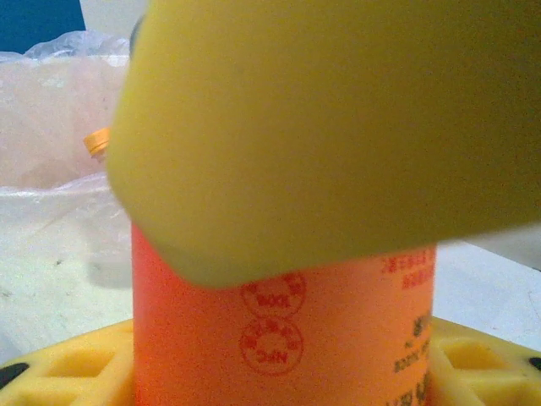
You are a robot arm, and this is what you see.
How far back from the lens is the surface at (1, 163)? Around 0.30 meters.
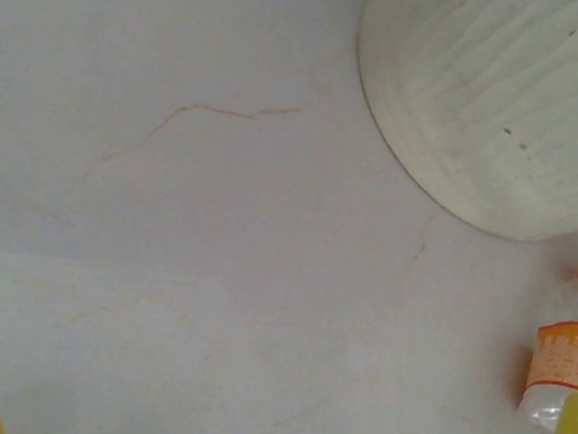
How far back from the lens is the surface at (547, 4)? Around 0.24 meters.
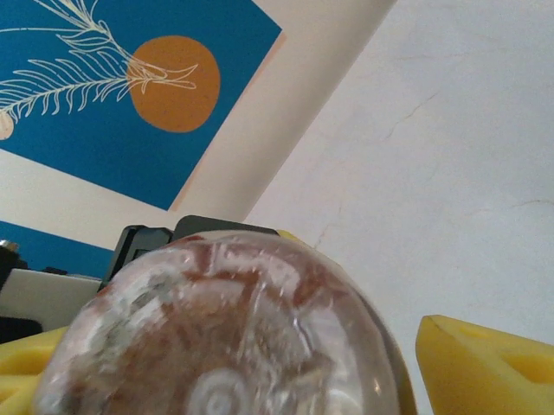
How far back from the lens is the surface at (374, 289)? Around 0.45 meters.
